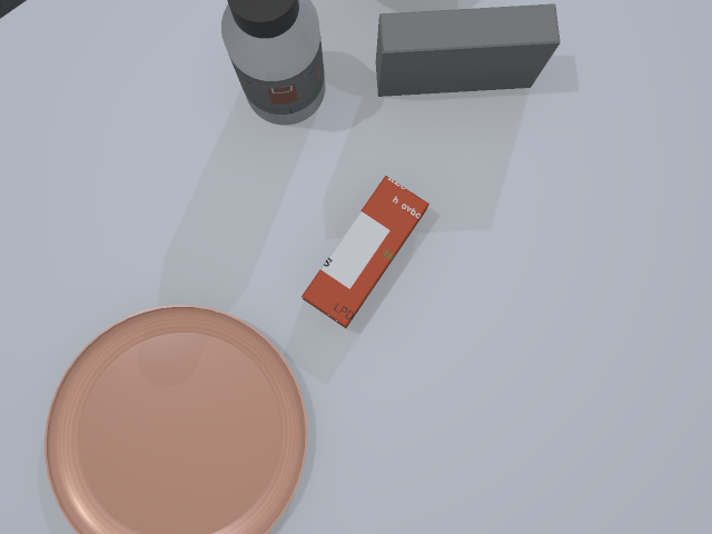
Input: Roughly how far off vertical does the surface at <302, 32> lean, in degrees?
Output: 28°
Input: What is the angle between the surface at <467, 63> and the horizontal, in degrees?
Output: 90°
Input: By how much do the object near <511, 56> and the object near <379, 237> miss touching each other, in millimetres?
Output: 51 millimeters
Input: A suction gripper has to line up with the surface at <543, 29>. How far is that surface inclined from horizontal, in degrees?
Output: 0°
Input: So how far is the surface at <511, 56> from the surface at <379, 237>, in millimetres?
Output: 114 millimeters
